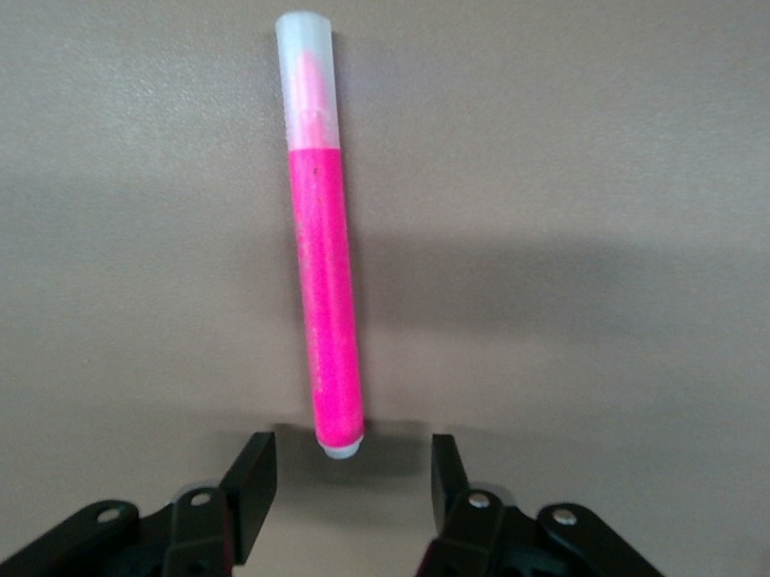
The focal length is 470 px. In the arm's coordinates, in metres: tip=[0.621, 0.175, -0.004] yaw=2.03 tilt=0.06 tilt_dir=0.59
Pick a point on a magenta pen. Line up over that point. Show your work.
Magenta pen: at (303, 33)
Spot straight below the gripper: (357, 458)
Error right in the picture ≈ -0.010 m
Error up in the picture ≈ 0.135 m
Picture right, in the arm's axes = (cos(yaw), sin(yaw)) = (cos(2.03), sin(2.03)) = (-0.443, 0.896)
Picture up, in the arm's axes = (-sin(yaw), cos(yaw)) = (-0.896, -0.443)
Move = error right × picture right + error up × picture up = -0.010 × (-0.443, 0.896) + 0.135 × (-0.896, -0.443) = (-0.117, -0.069) m
New position = tip + move = (0.621, 0.175) + (-0.117, -0.069) = (0.504, 0.106) m
Length of the move = √((-0.117)² + (-0.069)²) = 0.136 m
Lined up before the move (within 0.02 m)? 0.136 ≥ 0.02, so no
